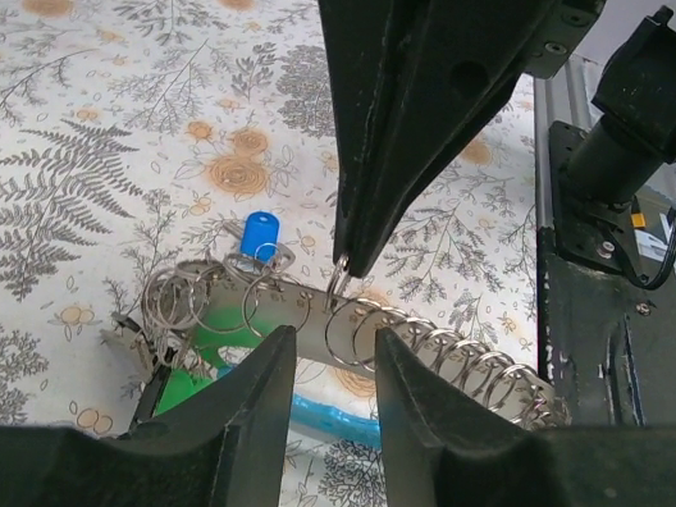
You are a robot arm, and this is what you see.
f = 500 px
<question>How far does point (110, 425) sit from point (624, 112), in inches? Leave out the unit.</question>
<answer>15.6</answer>
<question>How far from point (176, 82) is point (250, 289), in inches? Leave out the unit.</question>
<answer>12.5</answer>
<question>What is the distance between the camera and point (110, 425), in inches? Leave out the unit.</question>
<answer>9.2</answer>
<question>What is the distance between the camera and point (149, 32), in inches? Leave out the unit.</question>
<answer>18.3</answer>
